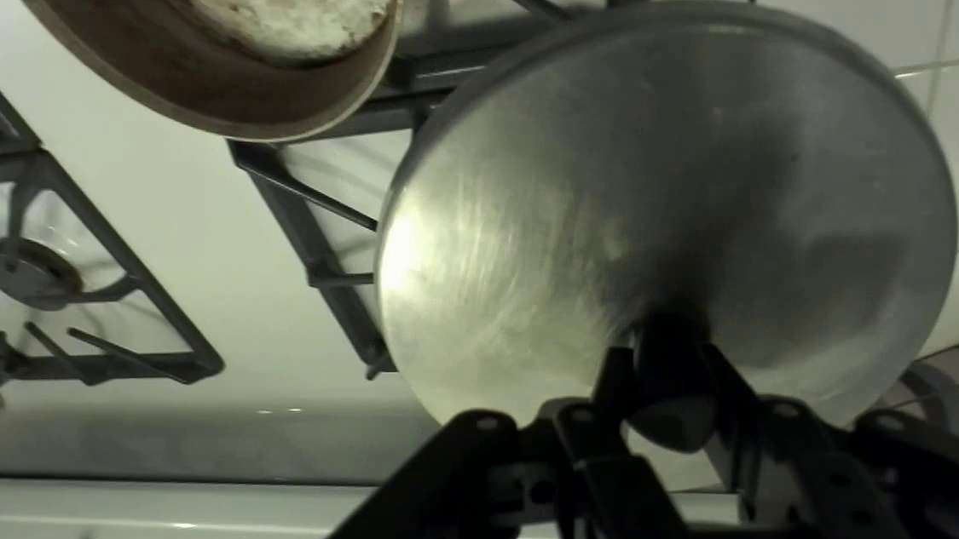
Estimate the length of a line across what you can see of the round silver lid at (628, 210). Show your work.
Actual size ≈ 13.5 cm
Edges: (386, 209), (954, 213)
Size in the image = √((954 − 386)² + (213 − 209)²) = 568 px
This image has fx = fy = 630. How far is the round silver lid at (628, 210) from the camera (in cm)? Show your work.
Distance = focal length × actual size ÷ size in the image = 630 × 13.5 ÷ 568 = 15.0 cm
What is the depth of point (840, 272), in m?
0.156
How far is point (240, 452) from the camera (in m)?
0.664
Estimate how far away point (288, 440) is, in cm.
63.3
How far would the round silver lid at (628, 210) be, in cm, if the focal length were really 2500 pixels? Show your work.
Distance = focal length × actual size ÷ size in the image = 2500 × 13.5 ÷ 568 = 59.4 cm
